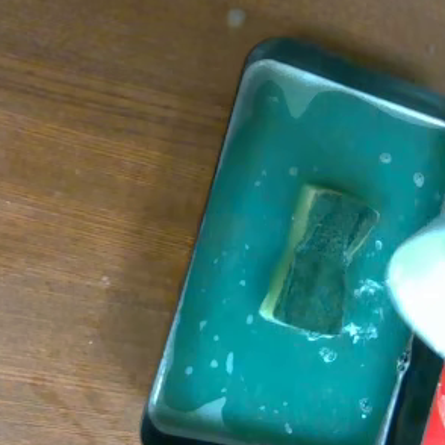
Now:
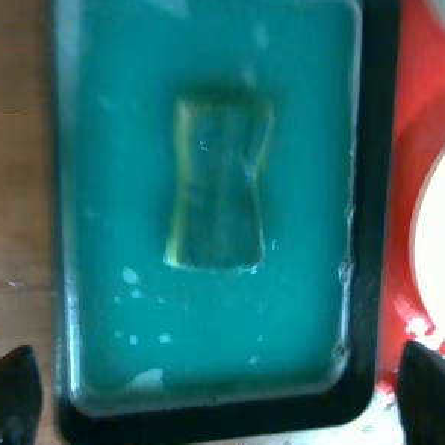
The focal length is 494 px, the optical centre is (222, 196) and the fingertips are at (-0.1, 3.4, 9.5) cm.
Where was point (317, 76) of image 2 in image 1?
[417, 190]
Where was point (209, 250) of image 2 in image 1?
[302, 311]
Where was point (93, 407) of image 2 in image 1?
[160, 422]
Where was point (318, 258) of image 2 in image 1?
[385, 344]
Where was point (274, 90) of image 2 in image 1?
[382, 193]
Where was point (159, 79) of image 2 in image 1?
[297, 162]
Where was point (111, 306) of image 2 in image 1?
[205, 337]
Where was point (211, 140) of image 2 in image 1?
[327, 219]
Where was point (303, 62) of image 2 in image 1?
[409, 177]
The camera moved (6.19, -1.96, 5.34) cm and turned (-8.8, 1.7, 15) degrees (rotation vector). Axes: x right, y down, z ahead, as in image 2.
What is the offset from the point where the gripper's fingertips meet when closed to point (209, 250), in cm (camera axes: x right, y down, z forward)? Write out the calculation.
Same point in image 1: (302, 311)
Lens distortion: small
Without the rotation = (302, 311) rotated by (8.8, -1.7, -15) degrees = (302, 212)
Parallax in x = 302 − 209 = 93 px
Pixels from centre = 302 − 222 = 80 px
Depth = (focal length × move right − pixels from centre × move ahead) / parallax = (494 × 6.19 − 80 × 5.34) / 93 = (3057.86 − 427.2) / 93 = 2630.66 / 93 = 28.3 cm
Right of the camera = (x − centre x) × depth / focal length = (209 − 222) × 28.3 / 494 = -0.7 cm
Down from the camera = (y − centre y) × depth / focal length = (250 − 196) × 28.3 / 494 = 3.1 cm
Offset = (right, down, depth) − fingertips = (-0.7, 3.1, 28.3) − (-0.1, 3.4, 9.5) = (-0.6, -0.3, 18.8) cm
Between the fingers? no
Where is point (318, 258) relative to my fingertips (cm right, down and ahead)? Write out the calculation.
Same point in image 1: (385, 344)
Lens distortion: small
Without the rotation = (385, 344) rotated by (8.8, -1.7, -15) degrees = (387, 221)
Parallax in x = 387 − 318 = 69 px
Pixels from centre = 387 − 222 = 165 px
Depth = (focal length × move right − pixels from centre × move ahead) / parallax = (494 × 6.19 − 165 × 5.34) / 69 = (3057.86 − 881.1) / 69 = 2176.76 / 69 = 31.5 cm
Right of the camera = (x − centre x) × depth / focal length = (318 − 222) × 31.5 / 494 = 6.1 cm
Down from the camera = (y − centre y) × depth / focal length = (258 − 196) × 31.5 / 494 = 4.0 cm
Offset = (right, down, depth) − fingertips = (6.1, 4.0, 31.5) − (-0.1, 3.4, 9.5) = (6.2, 0.6, 22.0) cm
Between the fingers? no
